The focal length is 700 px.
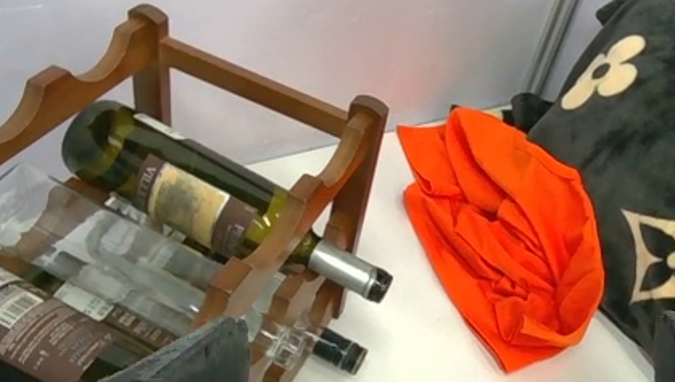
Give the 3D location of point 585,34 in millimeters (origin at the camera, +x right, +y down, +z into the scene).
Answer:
(375, -238, 1023)

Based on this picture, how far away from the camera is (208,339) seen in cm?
12.9

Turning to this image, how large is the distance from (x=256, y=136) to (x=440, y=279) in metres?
0.298

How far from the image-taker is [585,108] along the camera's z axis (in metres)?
0.797

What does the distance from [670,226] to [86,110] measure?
1.871 feet

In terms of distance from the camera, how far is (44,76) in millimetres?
544

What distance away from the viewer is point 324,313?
71.1 cm

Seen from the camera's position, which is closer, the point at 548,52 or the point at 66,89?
the point at 66,89

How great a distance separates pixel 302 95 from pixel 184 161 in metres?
0.110

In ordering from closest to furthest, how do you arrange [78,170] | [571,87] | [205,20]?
[78,170]
[205,20]
[571,87]

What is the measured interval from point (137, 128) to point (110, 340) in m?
0.210

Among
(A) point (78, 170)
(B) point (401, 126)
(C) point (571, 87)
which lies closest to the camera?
(A) point (78, 170)

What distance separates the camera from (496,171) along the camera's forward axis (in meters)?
0.844

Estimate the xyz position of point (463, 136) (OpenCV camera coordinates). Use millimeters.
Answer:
(174, -75, 948)

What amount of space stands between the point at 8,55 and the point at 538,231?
1.811 feet

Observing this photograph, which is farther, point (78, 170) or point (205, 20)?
point (205, 20)

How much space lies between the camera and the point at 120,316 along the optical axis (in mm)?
537

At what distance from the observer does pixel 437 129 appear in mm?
1001

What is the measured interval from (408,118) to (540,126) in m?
0.238

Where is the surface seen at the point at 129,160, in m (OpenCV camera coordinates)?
(-0.166, -0.024, 0.610)

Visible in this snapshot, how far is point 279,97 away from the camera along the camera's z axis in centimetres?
60.5

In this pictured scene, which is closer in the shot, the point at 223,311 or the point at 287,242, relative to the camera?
the point at 223,311

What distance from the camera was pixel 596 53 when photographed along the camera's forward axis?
0.848 meters
